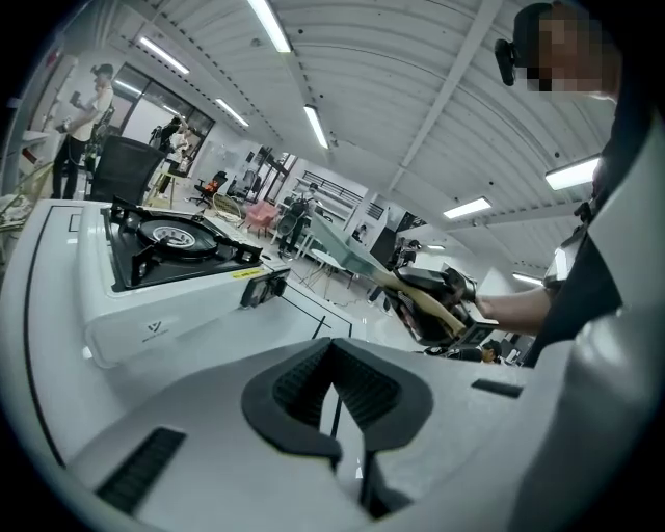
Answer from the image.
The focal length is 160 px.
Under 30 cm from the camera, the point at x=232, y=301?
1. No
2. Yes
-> 2
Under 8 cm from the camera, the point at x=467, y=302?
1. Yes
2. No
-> 2
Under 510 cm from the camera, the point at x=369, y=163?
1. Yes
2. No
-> 1
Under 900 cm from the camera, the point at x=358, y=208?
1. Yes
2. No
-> 1
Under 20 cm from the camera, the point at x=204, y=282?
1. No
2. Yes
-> 2
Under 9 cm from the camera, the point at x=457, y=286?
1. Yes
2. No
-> 2
